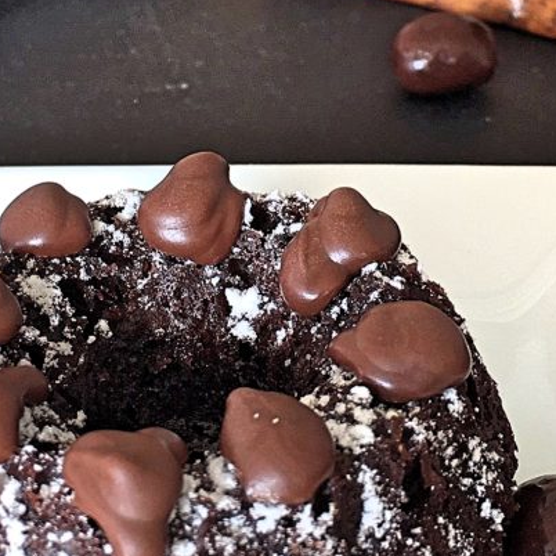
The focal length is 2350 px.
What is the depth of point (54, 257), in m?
0.33
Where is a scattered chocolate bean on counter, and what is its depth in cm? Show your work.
Pixel: (443, 53)
Edges: (392, 58), (495, 49)
Span in the image = √((495 - 392)² + (58 - 49)²) = 103 px
Actual span ≈ 1.9 cm
Depth = focal length × actual span / span in the image = 2350 × 1.9 / 103 = 43.3 cm
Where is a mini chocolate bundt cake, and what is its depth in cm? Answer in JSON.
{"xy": [183, 476], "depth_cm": 29.8}
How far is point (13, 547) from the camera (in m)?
0.30
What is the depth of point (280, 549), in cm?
29.8
